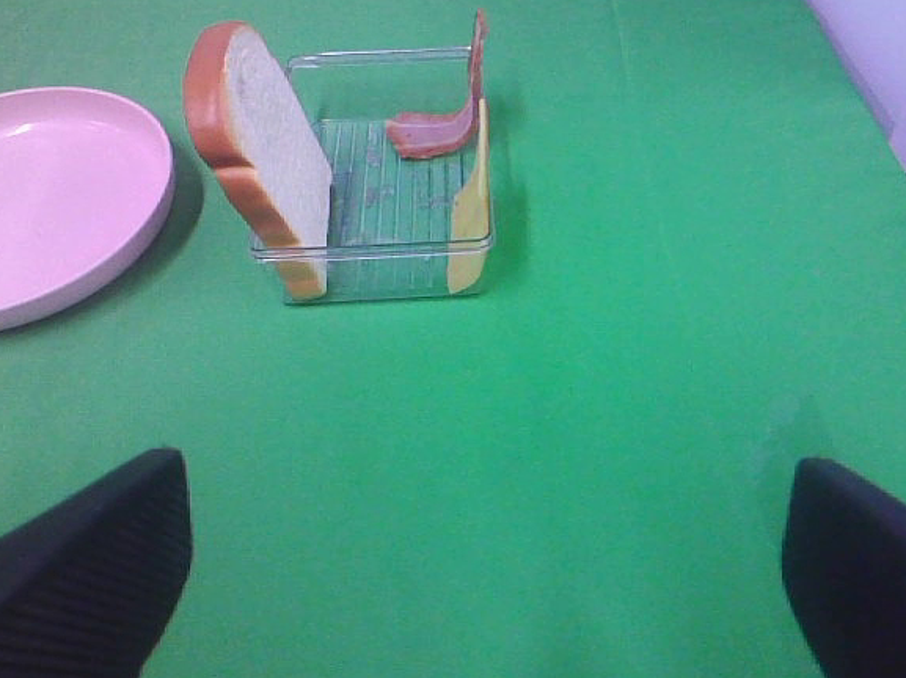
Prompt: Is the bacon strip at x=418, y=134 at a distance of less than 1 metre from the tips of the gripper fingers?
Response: Yep.

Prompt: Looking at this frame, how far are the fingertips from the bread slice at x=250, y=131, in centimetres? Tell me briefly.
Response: The separation between the fingertips and the bread slice at x=250, y=131 measures 32.0 centimetres.

